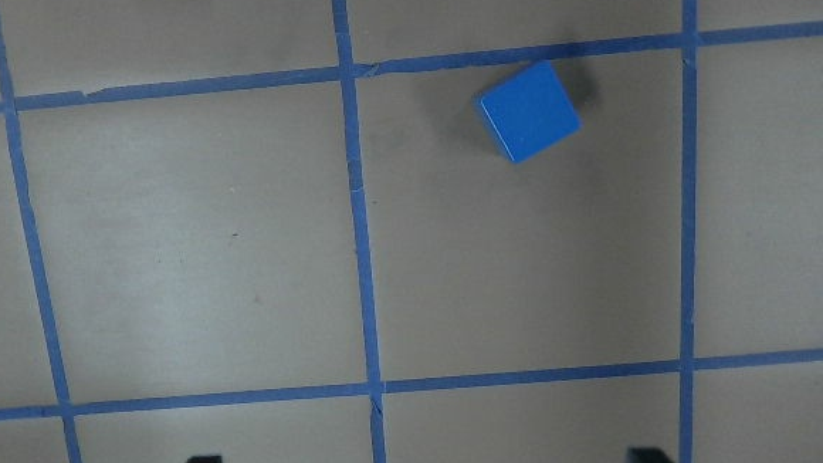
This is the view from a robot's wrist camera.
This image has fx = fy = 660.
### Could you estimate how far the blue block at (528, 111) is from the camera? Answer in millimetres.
419

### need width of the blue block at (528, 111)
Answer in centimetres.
5

